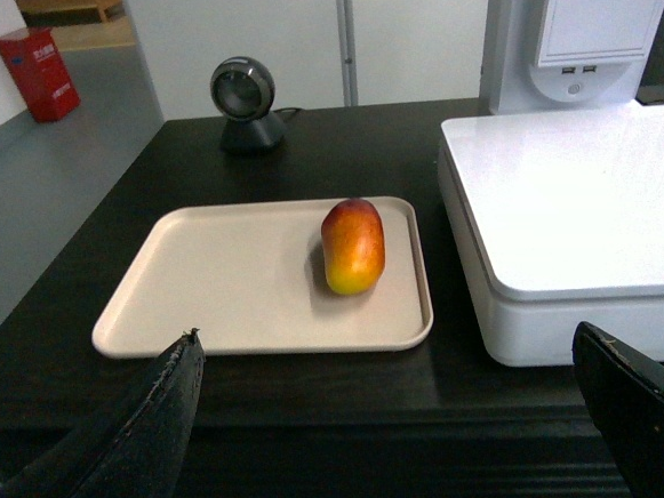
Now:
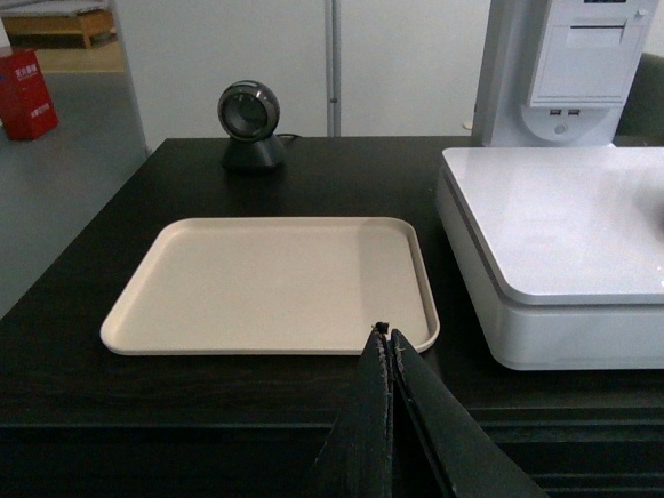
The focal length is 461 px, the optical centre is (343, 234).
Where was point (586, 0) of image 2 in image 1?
out of view
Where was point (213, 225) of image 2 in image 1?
[208, 213]
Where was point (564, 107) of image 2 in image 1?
[577, 65]
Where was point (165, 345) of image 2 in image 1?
[156, 345]
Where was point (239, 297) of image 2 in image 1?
[231, 291]
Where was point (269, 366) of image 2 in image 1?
[257, 364]
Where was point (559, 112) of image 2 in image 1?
[572, 70]
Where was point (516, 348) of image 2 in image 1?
[508, 345]
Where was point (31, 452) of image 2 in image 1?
[34, 453]
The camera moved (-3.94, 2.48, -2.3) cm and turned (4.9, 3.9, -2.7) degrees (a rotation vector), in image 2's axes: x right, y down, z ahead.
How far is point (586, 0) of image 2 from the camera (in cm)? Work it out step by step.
In image 1: out of view, so can't triangulate
Depth: about 51.0 cm
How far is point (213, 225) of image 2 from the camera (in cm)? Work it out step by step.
In image 1: (208, 213)
Lens distortion: small
With the camera's turn undone = (208, 213) rotated by (-4.9, -3.9, 2.7) degrees = (174, 245)
Shift in x = 174 - 213 = -39 px
Pixels from centre = 174 - 343 = -169 px
Depth = (focal length * move right - pixels from centre * move ahead) / shift = (461 * (-3.94) - (-169) * (-2.3)) / (-39) = (-1816.34 - 388.7) / (-39) = -2205.04 / (-39) = 56.5 cm
